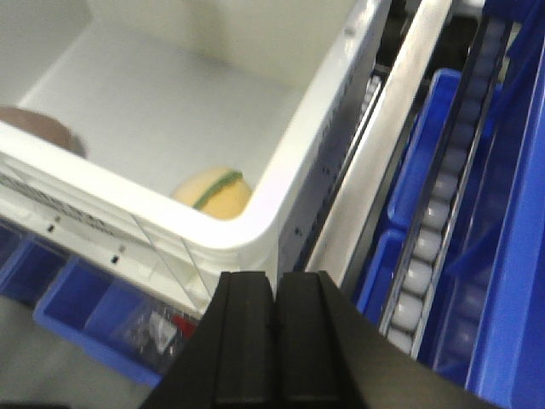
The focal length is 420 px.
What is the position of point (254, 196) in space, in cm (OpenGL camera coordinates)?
(-0.8, -0.3, -21.4)

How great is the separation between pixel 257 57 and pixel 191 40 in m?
0.098

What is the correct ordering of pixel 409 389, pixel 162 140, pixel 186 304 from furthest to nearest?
pixel 162 140 > pixel 186 304 > pixel 409 389

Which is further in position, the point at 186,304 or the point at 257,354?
the point at 186,304

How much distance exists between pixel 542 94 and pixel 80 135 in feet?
1.550

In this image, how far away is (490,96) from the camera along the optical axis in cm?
55.5

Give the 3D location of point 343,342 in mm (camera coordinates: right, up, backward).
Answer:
(14, -29, -80)

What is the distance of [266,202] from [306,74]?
327mm

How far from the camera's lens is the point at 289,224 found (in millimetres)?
281

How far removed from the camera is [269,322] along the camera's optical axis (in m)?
0.093

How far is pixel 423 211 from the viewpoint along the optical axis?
480mm

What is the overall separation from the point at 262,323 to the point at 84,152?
0.465 m

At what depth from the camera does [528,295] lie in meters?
0.242

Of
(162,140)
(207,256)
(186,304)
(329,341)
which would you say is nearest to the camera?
(329,341)

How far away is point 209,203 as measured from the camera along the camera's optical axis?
378 mm

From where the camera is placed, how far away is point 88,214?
10.36 inches

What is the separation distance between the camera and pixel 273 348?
0.280 feet

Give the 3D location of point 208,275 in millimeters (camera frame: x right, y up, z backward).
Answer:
(-38, -51, -254)

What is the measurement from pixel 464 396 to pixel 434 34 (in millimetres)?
590

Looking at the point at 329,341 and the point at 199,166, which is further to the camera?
the point at 199,166

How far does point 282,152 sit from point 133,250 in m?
0.231

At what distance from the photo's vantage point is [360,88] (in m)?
0.377

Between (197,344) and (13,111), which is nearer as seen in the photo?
(197,344)
